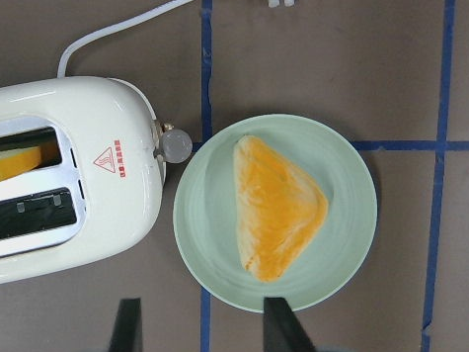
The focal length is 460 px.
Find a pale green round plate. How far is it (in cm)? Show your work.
Pixel: (203, 218)
Opposite edges: (174, 213), (376, 213)
Size in pixels = 376 − 174 = 202 px
Physical size ≈ 19.8 cm
Depth = focal length × physical size ÷ size in pixels = 460 × 19.8 ÷ 202 = 45.1 cm
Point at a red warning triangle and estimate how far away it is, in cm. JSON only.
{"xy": [105, 160], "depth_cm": 29.9}
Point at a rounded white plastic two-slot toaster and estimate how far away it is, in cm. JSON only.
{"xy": [70, 213], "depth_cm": 33.6}
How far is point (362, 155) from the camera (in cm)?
46.1
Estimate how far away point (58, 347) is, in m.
0.483
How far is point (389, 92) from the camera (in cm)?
45.4
